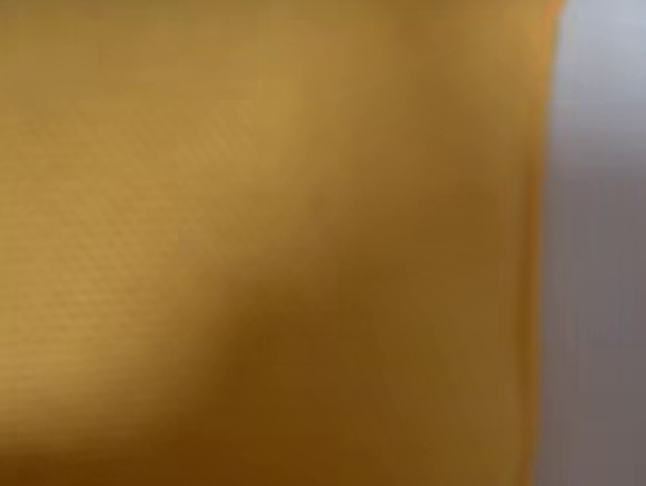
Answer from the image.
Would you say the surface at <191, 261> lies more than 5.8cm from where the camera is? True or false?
True
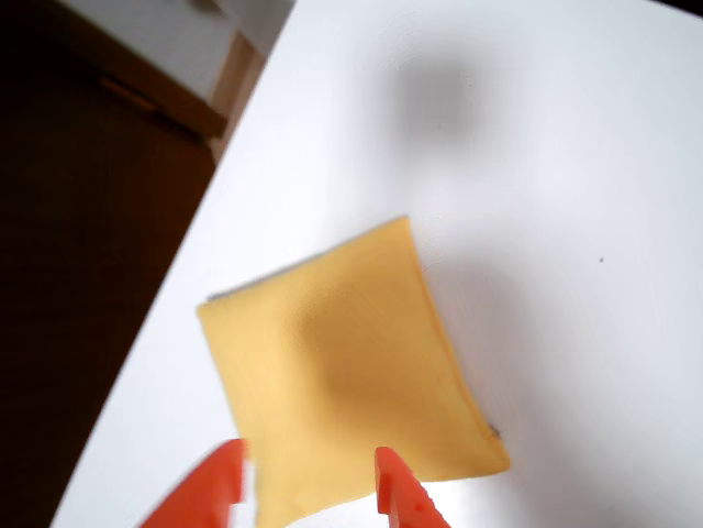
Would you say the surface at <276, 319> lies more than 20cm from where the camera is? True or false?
False
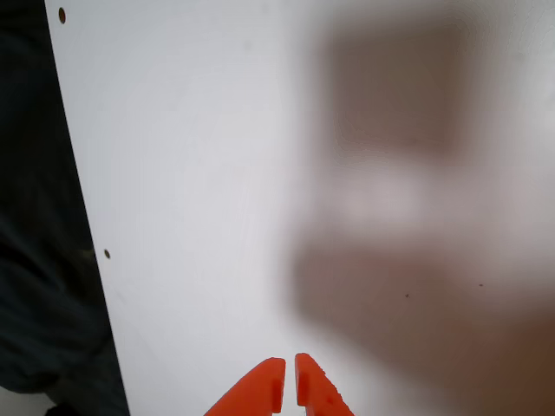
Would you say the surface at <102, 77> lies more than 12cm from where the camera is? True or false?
True
